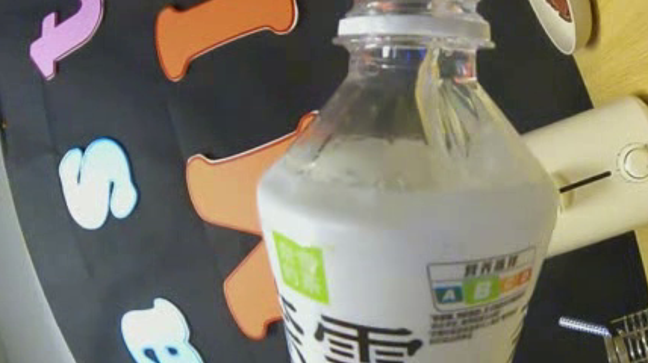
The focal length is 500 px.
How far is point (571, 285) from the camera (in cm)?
68.5
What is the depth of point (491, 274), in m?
0.080
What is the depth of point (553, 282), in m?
0.692
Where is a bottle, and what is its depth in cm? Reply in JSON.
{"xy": [406, 260], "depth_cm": 7.6}
